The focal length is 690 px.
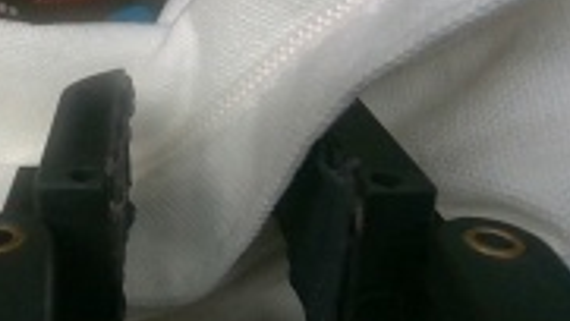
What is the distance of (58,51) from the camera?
10.9 cm

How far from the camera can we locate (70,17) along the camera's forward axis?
0.375 feet

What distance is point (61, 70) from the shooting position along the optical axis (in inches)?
4.15

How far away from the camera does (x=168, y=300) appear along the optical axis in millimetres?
93
